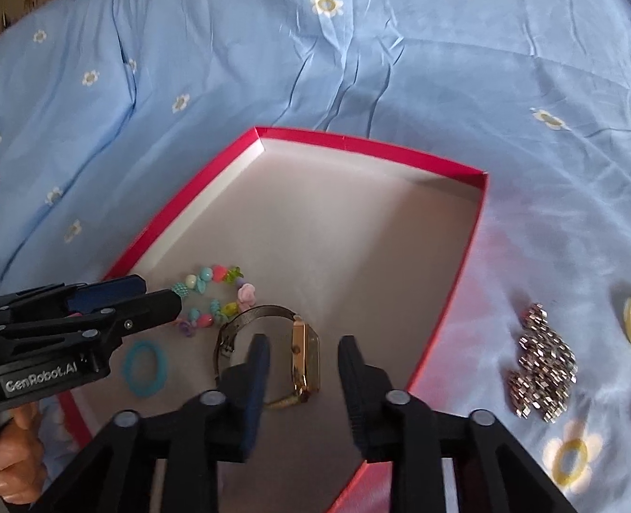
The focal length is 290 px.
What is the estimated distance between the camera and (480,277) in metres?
0.152

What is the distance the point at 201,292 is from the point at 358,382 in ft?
0.437

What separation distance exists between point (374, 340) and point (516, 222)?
12.9cm

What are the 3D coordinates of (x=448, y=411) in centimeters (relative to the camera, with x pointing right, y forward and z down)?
(6.3, 11.2, 7.1)

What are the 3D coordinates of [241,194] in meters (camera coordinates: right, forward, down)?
(-0.063, 0.240, -0.054)

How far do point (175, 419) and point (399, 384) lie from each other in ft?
0.330

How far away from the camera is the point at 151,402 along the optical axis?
0.142 m

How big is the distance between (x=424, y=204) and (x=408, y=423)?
157 mm

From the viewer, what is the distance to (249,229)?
0.213 meters

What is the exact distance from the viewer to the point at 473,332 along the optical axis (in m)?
0.134

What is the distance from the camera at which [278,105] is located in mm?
367

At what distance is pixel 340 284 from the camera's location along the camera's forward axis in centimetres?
16.9

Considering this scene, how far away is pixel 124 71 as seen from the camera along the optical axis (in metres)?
0.506

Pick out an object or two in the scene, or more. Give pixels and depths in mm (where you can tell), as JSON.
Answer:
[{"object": "shallow red-rimmed box", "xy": [393, 151], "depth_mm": 199}, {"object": "gold watch", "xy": [305, 360], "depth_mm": 126}, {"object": "blue ring band", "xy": [145, 369]}, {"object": "pastel bead bracelet", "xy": [217, 290]}]

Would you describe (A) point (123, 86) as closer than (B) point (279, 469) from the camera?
No

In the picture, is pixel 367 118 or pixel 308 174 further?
pixel 367 118

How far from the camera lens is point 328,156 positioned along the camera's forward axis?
0.233 meters

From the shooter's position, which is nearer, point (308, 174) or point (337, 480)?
point (337, 480)
